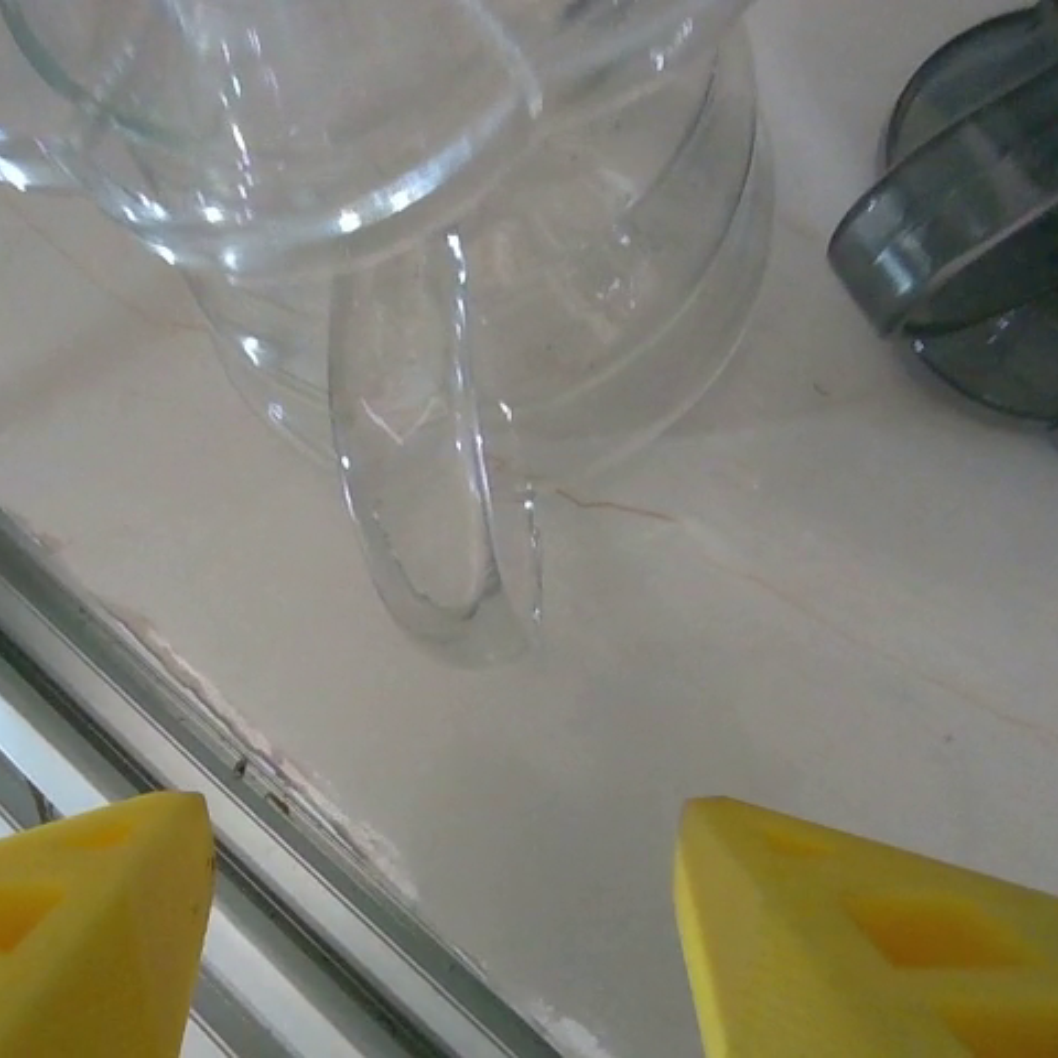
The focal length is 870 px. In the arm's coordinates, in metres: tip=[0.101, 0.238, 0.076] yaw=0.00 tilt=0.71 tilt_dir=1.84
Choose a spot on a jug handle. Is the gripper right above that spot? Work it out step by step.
Jug handle: at (492, 627)
Spot straight below the gripper: (524, 788)
Gap right in the picture ≈ -0.006 m
Gap up in the picture ≈ 0.029 m
Picture right, in the arm's axes = (cos(yaw), sin(yaw)) = (cos(0.00), sin(0.00)) = (1.000, 0.000)
Picture up, in the arm's axes = (-sin(yaw), cos(yaw)) = (0.000, 1.000)
Move = gap right × picture right + gap up × picture up = -0.006 × (1.000, 0.000) + 0.029 × (0.000, 1.000) = (-0.006, 0.029) m
Target = tip + move = (0.101, 0.238) + (-0.006, 0.029) = (0.095, 0.267) m
Distance to move = √((-0.006)² + 0.029²) = 0.030 m
Lined up (within 0.02 m)? 0.030 ≥ 0.02, so no
